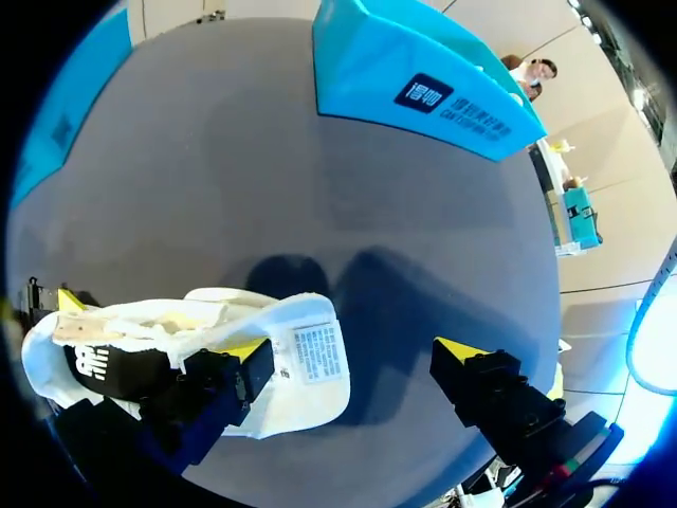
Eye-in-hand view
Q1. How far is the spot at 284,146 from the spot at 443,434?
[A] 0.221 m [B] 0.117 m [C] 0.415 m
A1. [C] 0.415 m

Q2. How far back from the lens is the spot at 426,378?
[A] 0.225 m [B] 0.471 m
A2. [A] 0.225 m

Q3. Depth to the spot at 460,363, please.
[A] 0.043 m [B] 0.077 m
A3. [B] 0.077 m

